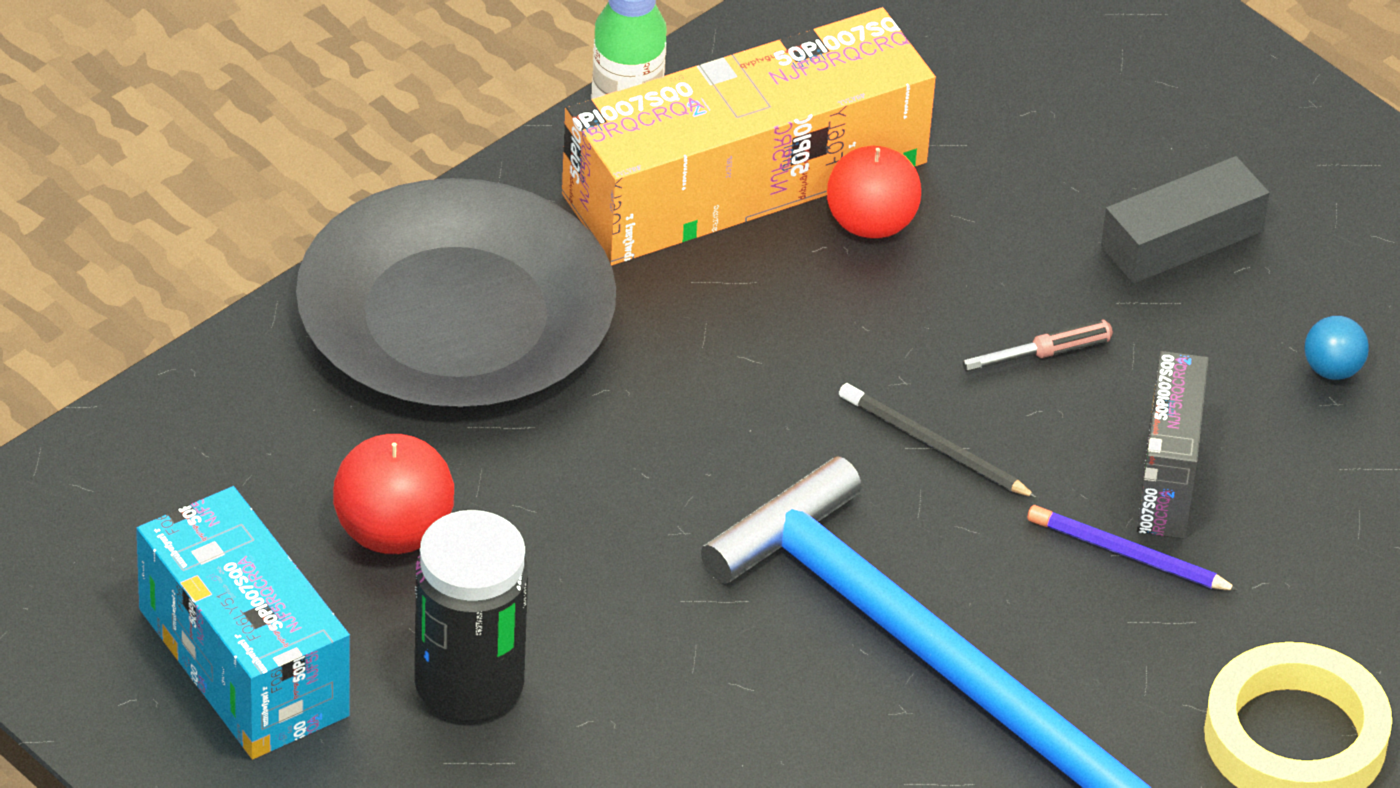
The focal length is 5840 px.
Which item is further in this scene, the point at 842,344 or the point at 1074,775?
the point at 842,344

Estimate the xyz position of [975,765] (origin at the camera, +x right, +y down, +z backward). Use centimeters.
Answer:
(16.2, 21.8, -343.6)

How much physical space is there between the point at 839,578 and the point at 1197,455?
0.750 feet

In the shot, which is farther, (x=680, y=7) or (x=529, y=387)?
(x=680, y=7)

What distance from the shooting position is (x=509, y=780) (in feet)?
11.19

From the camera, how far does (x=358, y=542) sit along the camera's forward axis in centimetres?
351.5

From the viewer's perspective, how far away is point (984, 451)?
361.0 centimetres

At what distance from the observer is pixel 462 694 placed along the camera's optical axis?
3.42m

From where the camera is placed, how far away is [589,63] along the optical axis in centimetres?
502.9

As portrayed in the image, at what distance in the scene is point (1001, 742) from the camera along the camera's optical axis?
3449 mm

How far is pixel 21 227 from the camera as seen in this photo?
15.947ft

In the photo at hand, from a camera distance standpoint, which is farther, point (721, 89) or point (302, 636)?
point (721, 89)

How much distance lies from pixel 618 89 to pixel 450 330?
209 mm

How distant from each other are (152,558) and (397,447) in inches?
6.63

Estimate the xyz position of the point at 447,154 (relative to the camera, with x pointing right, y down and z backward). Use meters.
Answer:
(-0.214, -0.203, -4.943)

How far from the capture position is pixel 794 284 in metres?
3.70

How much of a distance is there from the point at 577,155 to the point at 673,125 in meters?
0.07

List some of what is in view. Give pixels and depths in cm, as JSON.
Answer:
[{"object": "box", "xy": [243, 622], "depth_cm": 338.8}, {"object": "hammer", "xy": [903, 617], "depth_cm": 348.2}]
